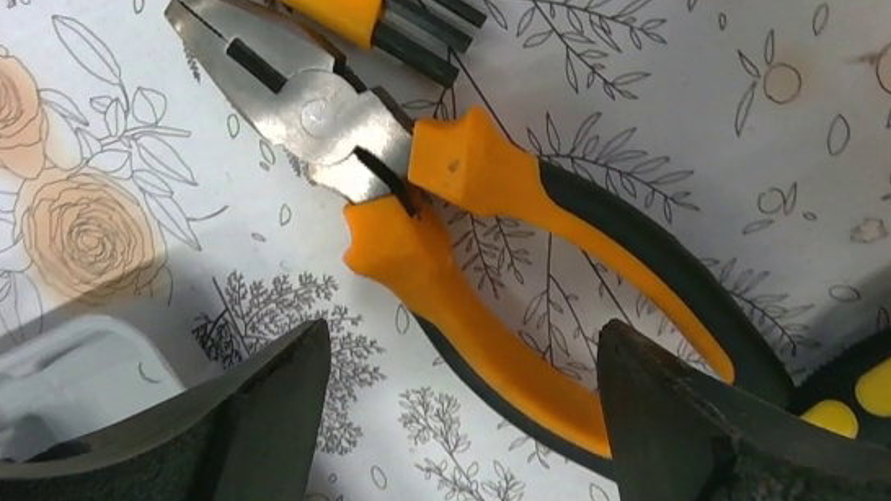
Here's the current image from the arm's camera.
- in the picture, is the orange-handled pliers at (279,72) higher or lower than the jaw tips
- Higher
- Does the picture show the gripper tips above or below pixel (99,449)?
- Above
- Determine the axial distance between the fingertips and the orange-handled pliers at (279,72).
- 32 millimeters
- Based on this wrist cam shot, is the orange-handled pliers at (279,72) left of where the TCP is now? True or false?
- True
